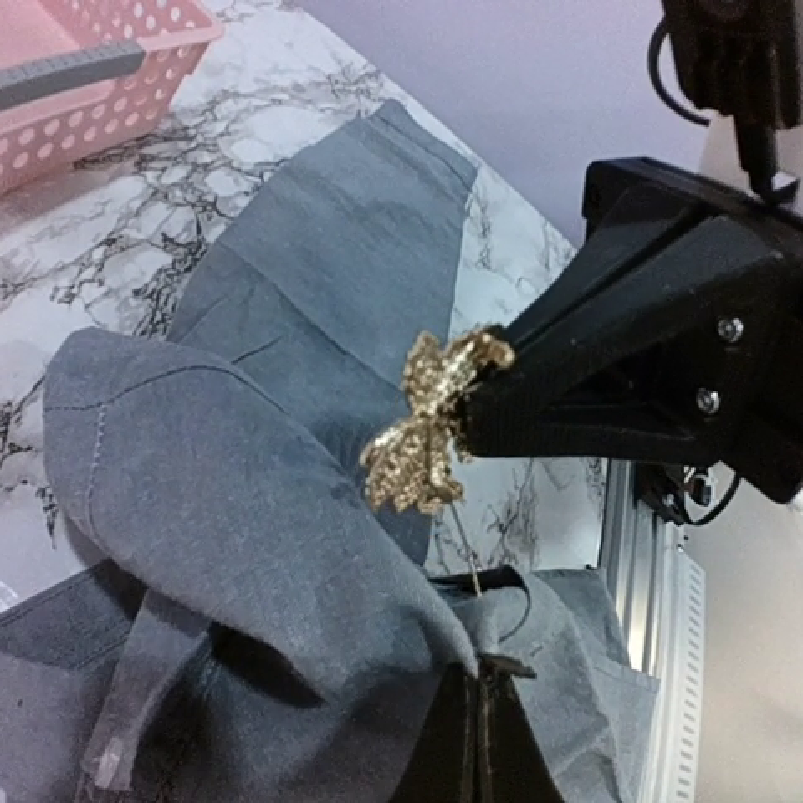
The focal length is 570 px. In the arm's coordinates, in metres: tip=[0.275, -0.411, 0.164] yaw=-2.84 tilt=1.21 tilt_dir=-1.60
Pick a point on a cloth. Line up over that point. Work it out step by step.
Cloth: at (253, 668)
Going straight down, the gripper lands at: (278, 706)
Error right in the image ≈ -0.009 m
Error up in the image ≈ 0.010 m
Image right, in the arm's axes = (cos(yaw), sin(yaw)) = (cos(-2.84), sin(-2.84)) = (-0.955, -0.297)
Image up, in the arm's axes = (-sin(yaw), cos(yaw)) = (0.297, -0.955)
Move = error right * image right + error up * image up = -0.009 * (-0.955, -0.297) + 0.010 * (0.297, -0.955) = (0.012, -0.007) m
Goal = tip + move = (0.275, -0.411) + (0.012, -0.007) = (0.287, -0.418) m
Distance to move = sqrt(0.012^2 + (-0.007)^2) = 0.014 m
Lined up to begin with (within 0.02 m)? 0.014 < 0.02, so yes
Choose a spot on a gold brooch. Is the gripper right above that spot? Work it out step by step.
Gold brooch: at (405, 460)
Going straight down, the gripper lands at: (278, 706)
Error right in the image ≈ -0.022 m, after correcting for the viewing angle (in raw pixels, the point is right of the landing spot)
Error up in the image ≈ 0.036 m
Image right, in the arm's axes = (cos(yaw), sin(yaw)) = (cos(-2.84), sin(-2.84)) = (-0.955, -0.297)
Image up, in the arm's axes = (-sin(yaw), cos(yaw)) = (0.297, -0.955)
Move = error right * image right + error up * image up = -0.022 * (-0.955, -0.297) + 0.036 * (0.297, -0.955) = (0.032, -0.028) m
Goal = tip + move = (0.275, -0.411) + (0.032, -0.028) = (0.307, -0.439) m
Distance to move = sqrt(0.032^2 + (-0.028)^2) = 0.043 m
Lined up (within 0.02 m)? 0.043 >= 0.02, so no
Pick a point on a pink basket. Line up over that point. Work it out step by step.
Pink basket: at (52, 82)
Going straight down, the gripper lands at: (278, 706)
Error right in the image ≈ -0.161 m
Error up in the image ≈ 0.176 m
Image right, in the arm's axes = (cos(yaw), sin(yaw)) = (cos(-2.84), sin(-2.84)) = (-0.955, -0.297)
Image up, in the arm's axes = (-sin(yaw), cos(yaw)) = (0.297, -0.955)
Move = error right * image right + error up * image up = -0.161 * (-0.955, -0.297) + 0.176 * (0.297, -0.955) = (0.206, -0.120) m
Goal = tip + move = (0.275, -0.411) + (0.206, -0.120) = (0.481, -0.531) m
Distance to move = sqrt(0.206^2 + (-0.120)^2) = 0.238 m
Lined up to begin with (within 0.02 m)? 0.238 >= 0.02, so no
